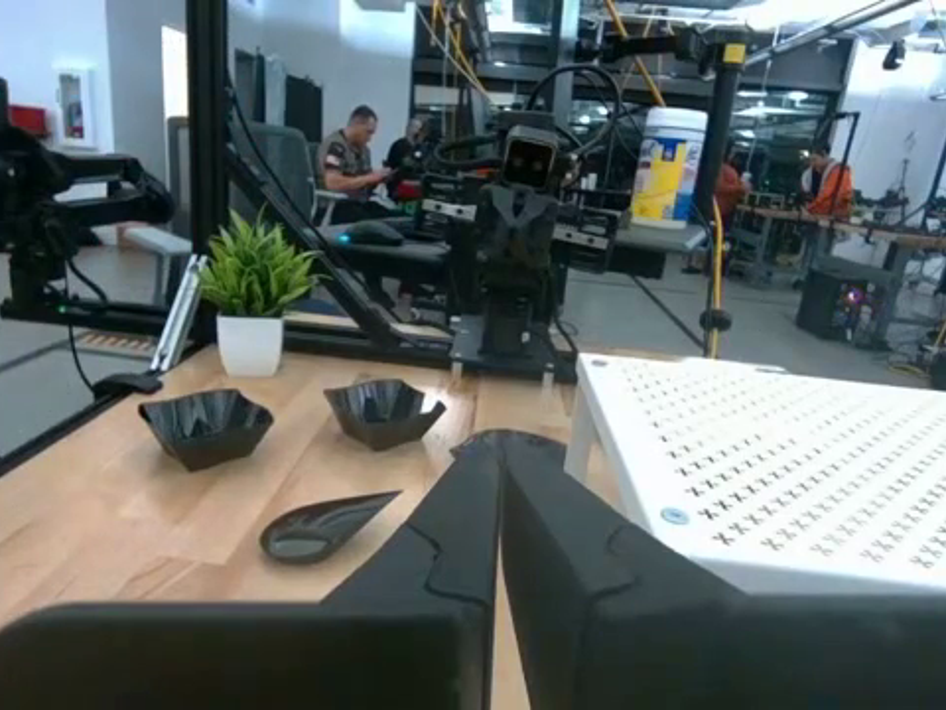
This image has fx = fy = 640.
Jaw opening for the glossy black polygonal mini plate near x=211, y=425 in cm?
Around 8.6 centimetres
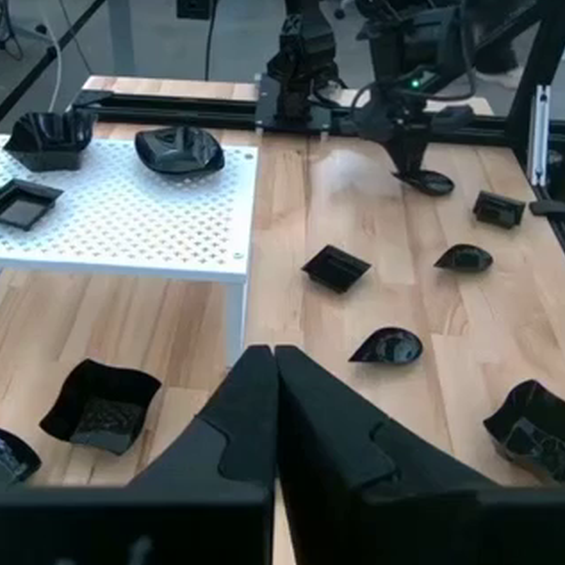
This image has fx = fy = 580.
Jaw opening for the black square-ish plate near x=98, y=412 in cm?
Around 8.3 centimetres
